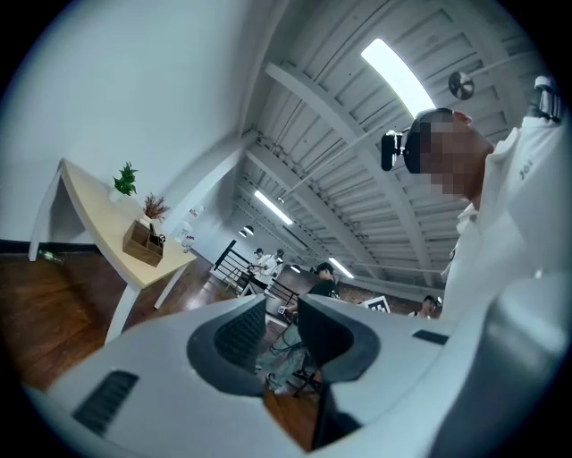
Of the spot at (x=271, y=127) and the spot at (x=334, y=200), the lower depth value goes to the spot at (x=271, y=127).
The distance from the camera to the spot at (x=372, y=241) is 2.98 metres.
Comparing the spot at (x=387, y=213) with the spot at (x=328, y=112), the object at greater depth is the spot at (x=387, y=213).
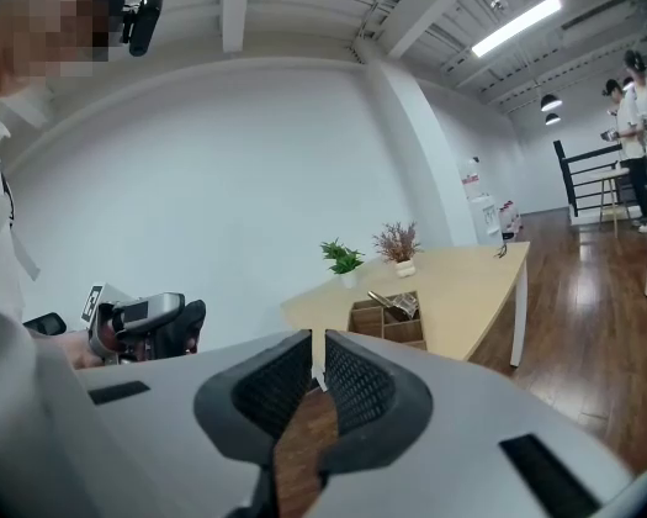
Of the spot at (x=174, y=197) and the spot at (x=378, y=213), the lower depth value goes to the spot at (x=174, y=197).
The distance from the camera to the spot at (x=250, y=313) is 1.12 metres.
Comparing the spot at (x=451, y=119) with the spot at (x=250, y=270), the object at greater depth is the spot at (x=451, y=119).
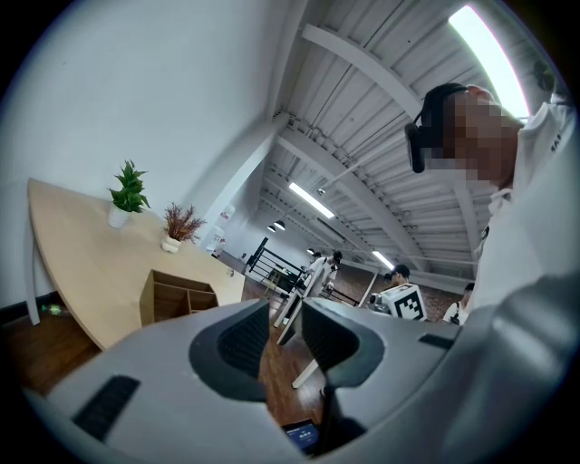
Of the spot at (x=288, y=108) and the spot at (x=372, y=243), the lower depth value goes to the spot at (x=288, y=108).
The distance from the camera to the spot at (x=307, y=148) is 2.04 metres.
Comparing the spot at (x=370, y=256) with the spot at (x=205, y=326), the object at greater depth is the spot at (x=370, y=256).
